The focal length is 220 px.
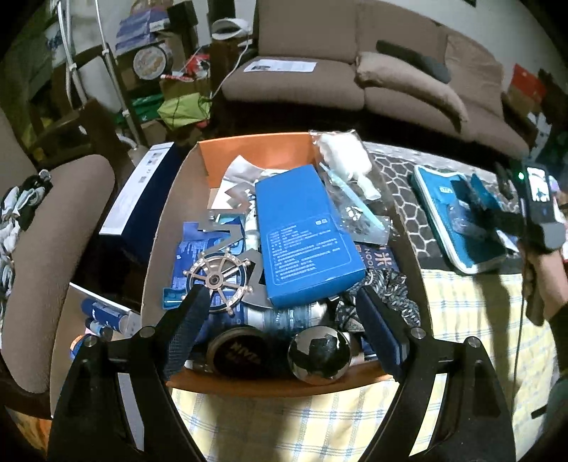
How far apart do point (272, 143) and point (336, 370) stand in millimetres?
279

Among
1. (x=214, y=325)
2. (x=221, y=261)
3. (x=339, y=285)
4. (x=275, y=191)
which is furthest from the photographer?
(x=275, y=191)

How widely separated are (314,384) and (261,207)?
175 mm

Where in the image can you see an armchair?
(53, 231)

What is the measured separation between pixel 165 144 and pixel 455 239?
88.3 centimetres

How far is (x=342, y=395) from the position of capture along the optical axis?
179 millimetres

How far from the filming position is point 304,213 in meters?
0.203

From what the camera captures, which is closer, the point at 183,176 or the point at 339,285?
the point at 339,285

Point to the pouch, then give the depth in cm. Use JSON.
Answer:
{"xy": [437, 192], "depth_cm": 32.5}

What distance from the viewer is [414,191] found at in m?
0.348

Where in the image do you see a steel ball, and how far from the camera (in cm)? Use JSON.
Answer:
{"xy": [320, 355], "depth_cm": 13.3}

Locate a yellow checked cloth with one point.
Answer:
(462, 320)

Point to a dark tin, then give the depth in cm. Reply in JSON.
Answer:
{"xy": [236, 354], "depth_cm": 15.8}

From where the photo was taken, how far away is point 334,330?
0.144 metres

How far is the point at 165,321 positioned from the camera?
76 millimetres

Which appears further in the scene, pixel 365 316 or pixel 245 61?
pixel 245 61

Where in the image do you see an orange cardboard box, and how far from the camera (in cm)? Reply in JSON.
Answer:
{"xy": [249, 149], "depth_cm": 29.9}

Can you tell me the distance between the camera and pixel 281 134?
28.3cm

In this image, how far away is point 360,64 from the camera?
691mm

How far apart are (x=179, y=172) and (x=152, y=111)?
1192 mm

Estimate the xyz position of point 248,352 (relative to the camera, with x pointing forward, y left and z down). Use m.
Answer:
(0.163, 0.029, 0.104)

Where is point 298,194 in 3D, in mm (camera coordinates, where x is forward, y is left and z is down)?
(224, -17, -36)

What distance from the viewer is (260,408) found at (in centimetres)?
17.3
